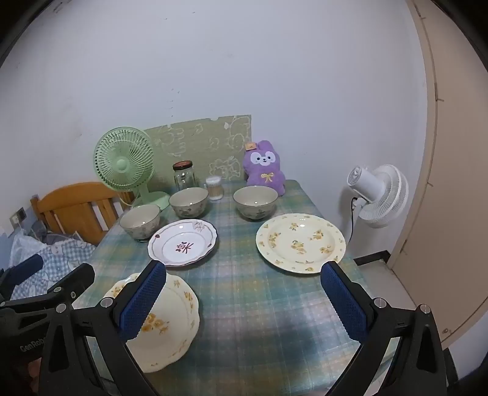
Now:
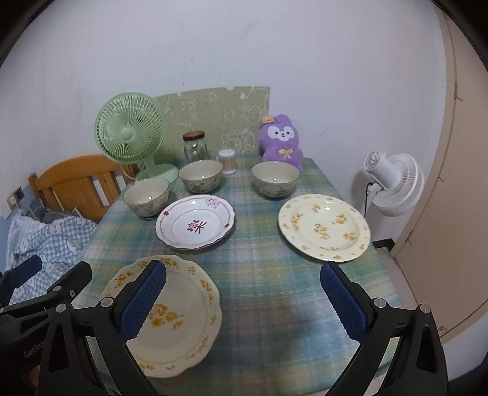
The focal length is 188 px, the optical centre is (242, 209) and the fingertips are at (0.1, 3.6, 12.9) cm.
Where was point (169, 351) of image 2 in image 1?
[155, 351]
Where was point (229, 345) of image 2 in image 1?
[208, 349]
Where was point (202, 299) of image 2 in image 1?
[185, 308]
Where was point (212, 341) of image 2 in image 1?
[189, 343]
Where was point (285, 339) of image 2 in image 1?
[260, 344]
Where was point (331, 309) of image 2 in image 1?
[305, 317]
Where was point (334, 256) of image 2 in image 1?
[306, 268]
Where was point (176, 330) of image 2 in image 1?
[162, 334]
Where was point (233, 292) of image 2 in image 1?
[213, 303]
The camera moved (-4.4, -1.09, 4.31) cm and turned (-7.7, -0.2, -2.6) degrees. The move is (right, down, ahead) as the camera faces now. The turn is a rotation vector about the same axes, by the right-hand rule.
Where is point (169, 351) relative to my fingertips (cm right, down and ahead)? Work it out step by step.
Same point in image 1: (155, 351)
Lens distortion: too large to triangulate
Depth by eye ≈ 19.4 cm
Right of the camera ≈ -10.3 cm
Down from the camera ≈ 20.2 cm
Offset = (right, down, depth) − fingertips = (-10.3, 20.2, 19.4) − (0.1, 3.6, 12.9) = (-10.4, 16.6, 6.5) cm
Between the fingers? no
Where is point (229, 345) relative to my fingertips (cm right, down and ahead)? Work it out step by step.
Same point in image 1: (208, 349)
Lens distortion: too large to triangulate
Depth by eye ≈ 21.6 cm
Right of the camera ≈ -1.9 cm
Down from the camera ≈ 19.5 cm
Offset = (right, down, depth) − fingertips = (-1.9, 19.5, 21.6) − (0.1, 3.6, 12.9) = (-2.0, 15.9, 8.7) cm
Between the fingers? no
